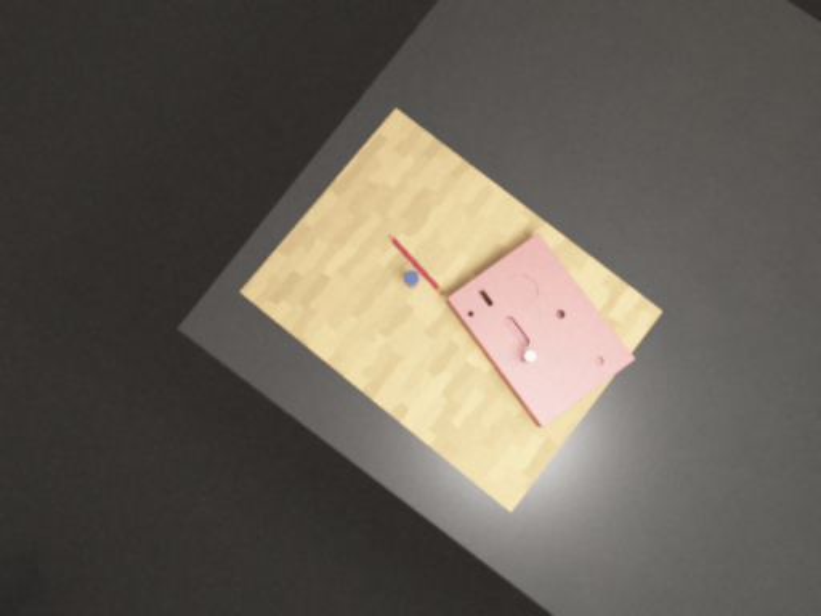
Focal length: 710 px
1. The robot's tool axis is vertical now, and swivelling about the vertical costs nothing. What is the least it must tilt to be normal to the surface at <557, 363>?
~0 degrees
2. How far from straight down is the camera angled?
~9 degrees
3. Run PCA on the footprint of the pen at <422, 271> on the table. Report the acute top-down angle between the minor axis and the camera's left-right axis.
~44 degrees
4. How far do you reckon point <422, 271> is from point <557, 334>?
~0.188 metres
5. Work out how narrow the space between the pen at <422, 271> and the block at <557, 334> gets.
~0.010 metres
